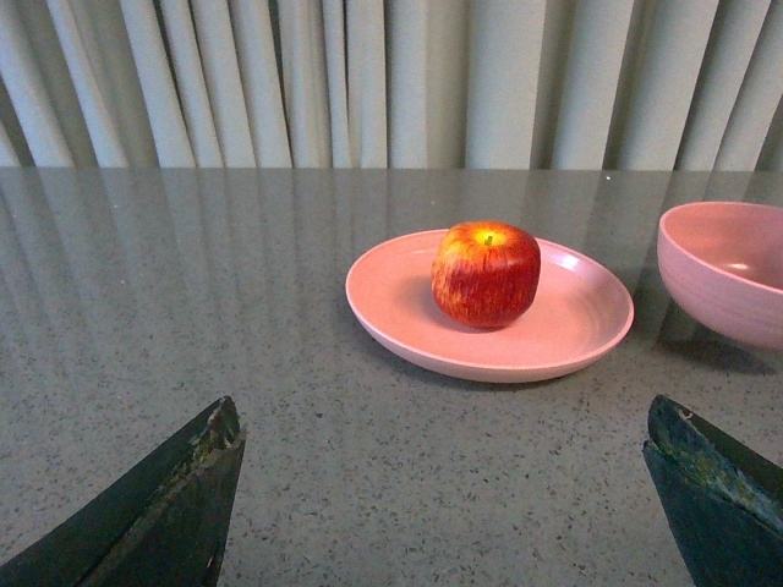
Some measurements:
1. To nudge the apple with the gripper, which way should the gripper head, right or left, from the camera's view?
right
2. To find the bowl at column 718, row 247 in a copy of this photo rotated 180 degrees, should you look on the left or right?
left
